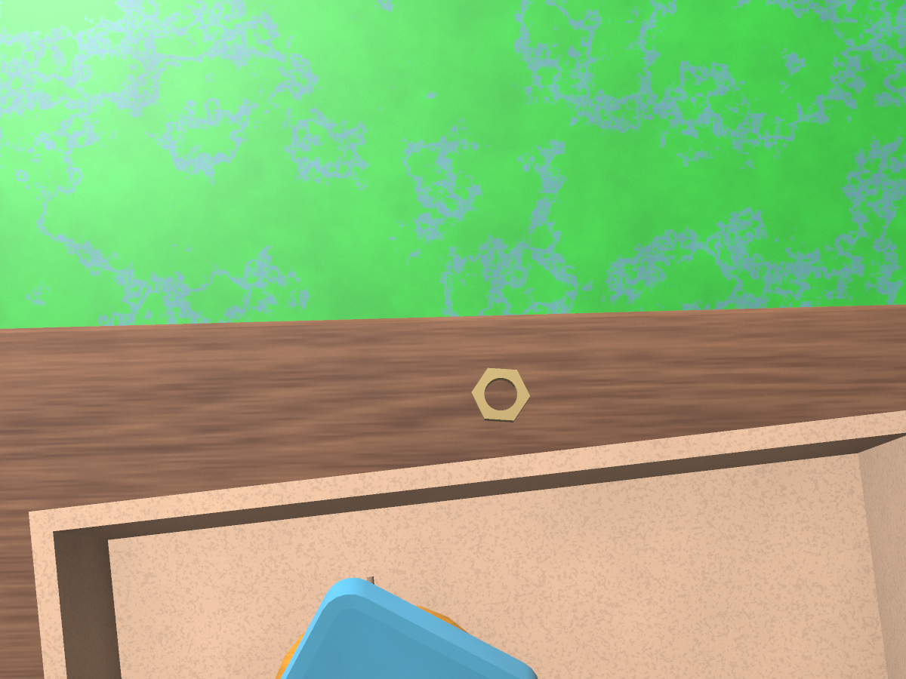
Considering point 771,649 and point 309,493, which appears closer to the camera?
point 309,493

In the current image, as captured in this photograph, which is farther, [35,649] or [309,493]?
[35,649]

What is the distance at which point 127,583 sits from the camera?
0.87 metres

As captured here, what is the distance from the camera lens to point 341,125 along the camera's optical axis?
5.259 ft

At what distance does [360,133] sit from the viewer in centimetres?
160.2

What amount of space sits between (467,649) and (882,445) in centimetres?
17.4

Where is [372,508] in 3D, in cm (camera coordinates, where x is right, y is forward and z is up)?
(-3.0, 86.3, -6.3)

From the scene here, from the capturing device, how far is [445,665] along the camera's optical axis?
779 millimetres

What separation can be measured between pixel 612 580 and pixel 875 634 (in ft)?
0.33

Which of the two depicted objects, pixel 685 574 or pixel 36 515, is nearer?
pixel 36 515

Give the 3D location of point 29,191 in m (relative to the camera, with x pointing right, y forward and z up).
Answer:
(-0.293, 1.599, 0.103)

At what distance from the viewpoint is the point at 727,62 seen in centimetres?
160.6

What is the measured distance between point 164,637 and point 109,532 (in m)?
0.07

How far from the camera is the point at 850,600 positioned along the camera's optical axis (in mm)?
869

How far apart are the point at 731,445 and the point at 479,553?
14.7cm

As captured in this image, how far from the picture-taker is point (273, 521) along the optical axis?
0.87 meters

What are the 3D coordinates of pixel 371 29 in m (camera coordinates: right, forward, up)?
(-0.057, 1.610, 0.216)

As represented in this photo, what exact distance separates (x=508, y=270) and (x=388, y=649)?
829 mm

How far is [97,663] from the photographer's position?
81.7 centimetres

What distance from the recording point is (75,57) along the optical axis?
160.9cm

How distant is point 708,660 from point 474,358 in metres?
0.14
